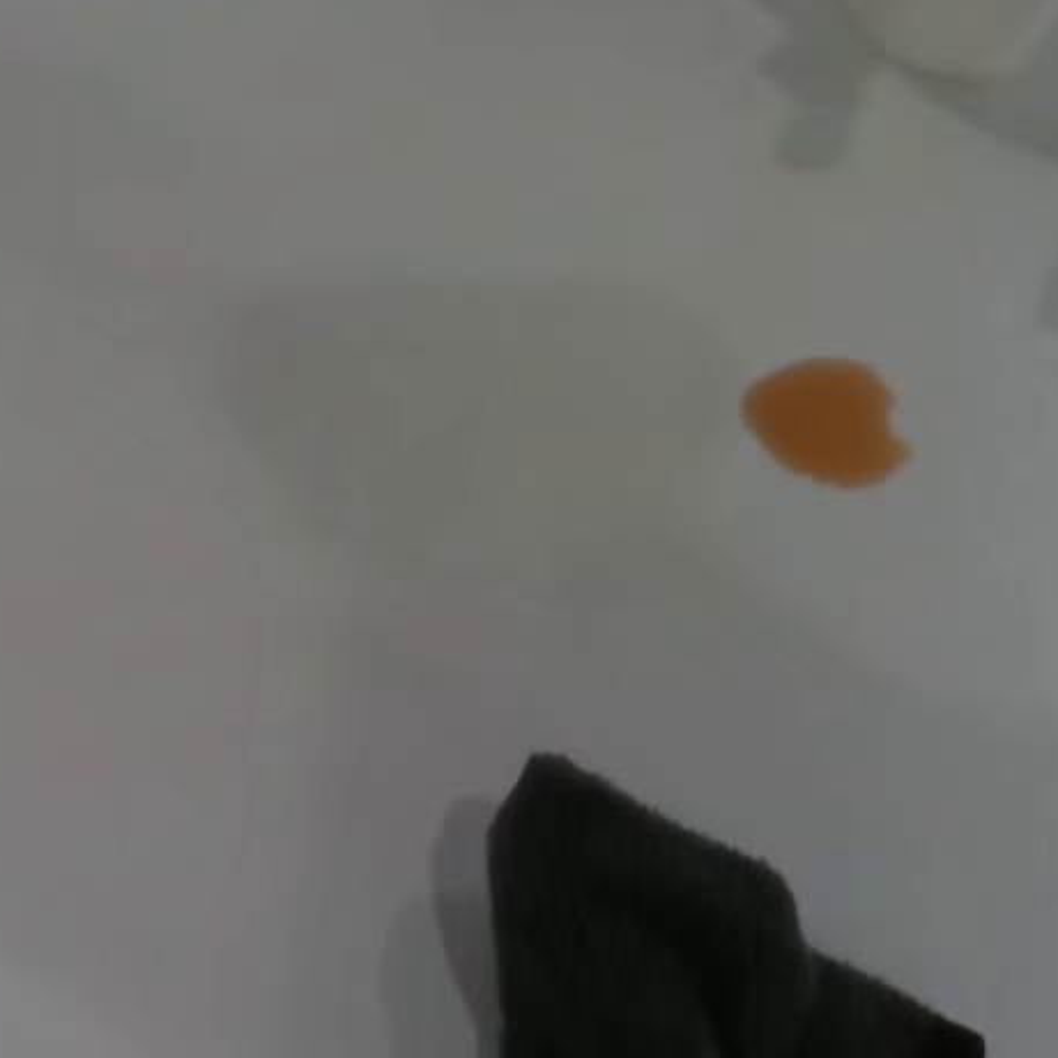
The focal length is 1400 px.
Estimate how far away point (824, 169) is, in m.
0.331
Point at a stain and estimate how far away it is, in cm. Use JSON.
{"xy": [826, 419], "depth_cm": 28.9}
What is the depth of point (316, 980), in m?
0.211
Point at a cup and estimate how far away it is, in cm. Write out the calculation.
Location: (955, 1)
Endpoints: (856, 17), (1056, 17)
Size in the image = 1056 - 856 = 200 px
Physical size ≈ 4.8 cm
Distance = focal length * physical size / size in the image = 1400 * 4.8 / 200 = 33.6 cm
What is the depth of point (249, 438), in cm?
26.0
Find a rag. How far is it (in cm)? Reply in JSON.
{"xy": [670, 932], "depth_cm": 19.5}
